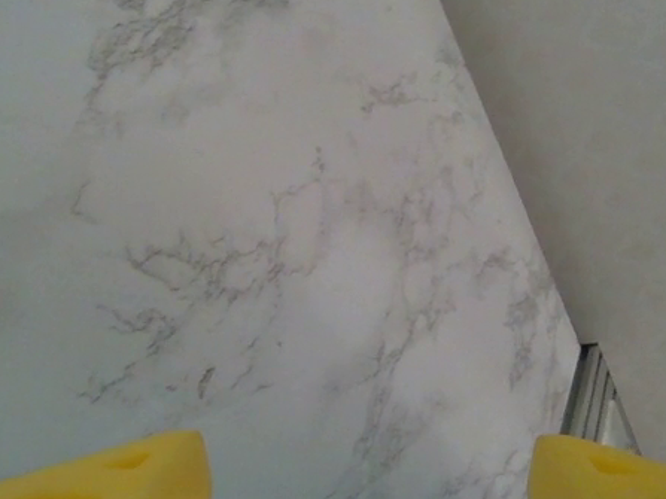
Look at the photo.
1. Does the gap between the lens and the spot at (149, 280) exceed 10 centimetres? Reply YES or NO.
YES
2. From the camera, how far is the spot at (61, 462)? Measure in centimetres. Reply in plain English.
The spot at (61, 462) appears at a camera distance of 20.0 centimetres.
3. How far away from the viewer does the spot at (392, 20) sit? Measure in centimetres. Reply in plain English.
From the viewpoint of this photo, the spot at (392, 20) is 45.6 centimetres away.
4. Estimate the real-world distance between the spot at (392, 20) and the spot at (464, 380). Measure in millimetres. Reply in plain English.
A string stretched from the spot at (392, 20) to the spot at (464, 380) would measure 280 millimetres.
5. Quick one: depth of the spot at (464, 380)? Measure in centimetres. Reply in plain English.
Measured from the camera, the spot at (464, 380) is 42.2 centimetres away.
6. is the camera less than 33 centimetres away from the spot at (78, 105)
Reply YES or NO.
YES
